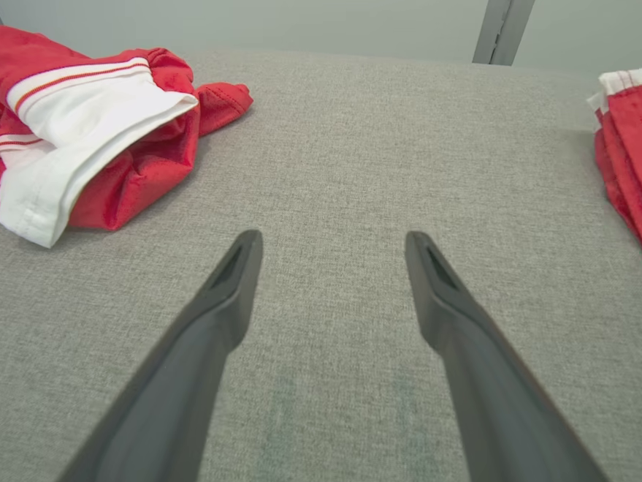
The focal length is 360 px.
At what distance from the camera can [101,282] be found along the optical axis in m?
0.181

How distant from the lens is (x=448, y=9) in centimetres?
58.4

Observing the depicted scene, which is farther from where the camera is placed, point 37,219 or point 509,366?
point 37,219

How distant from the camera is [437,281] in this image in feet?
0.279

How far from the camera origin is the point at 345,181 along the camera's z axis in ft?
0.738

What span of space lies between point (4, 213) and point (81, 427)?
11.8 cm

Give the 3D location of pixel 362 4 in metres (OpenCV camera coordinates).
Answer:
(0.073, -0.412, 0.595)

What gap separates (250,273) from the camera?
92 millimetres

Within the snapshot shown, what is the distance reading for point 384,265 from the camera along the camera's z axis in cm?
18.5

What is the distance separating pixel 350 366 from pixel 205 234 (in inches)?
4.15

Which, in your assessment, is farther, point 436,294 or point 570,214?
point 570,214

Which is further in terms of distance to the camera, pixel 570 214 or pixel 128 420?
pixel 570 214

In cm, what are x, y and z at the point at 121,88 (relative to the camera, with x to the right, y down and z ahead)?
(-12.4, -9.5, 21.5)

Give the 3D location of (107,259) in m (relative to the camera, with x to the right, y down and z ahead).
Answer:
(-0.114, 0.010, 0.190)

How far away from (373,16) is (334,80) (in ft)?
1.260

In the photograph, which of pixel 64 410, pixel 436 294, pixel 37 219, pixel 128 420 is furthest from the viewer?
pixel 37 219

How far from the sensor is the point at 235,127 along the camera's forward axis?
0.268 m

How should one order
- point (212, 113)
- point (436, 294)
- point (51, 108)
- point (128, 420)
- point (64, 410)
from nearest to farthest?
point (128, 420)
point (436, 294)
point (64, 410)
point (51, 108)
point (212, 113)

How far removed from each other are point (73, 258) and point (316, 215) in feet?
0.439

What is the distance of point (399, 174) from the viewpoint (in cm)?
22.8

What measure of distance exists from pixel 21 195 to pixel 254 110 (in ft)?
0.557

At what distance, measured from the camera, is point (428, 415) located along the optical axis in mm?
144

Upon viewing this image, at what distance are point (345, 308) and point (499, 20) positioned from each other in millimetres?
656
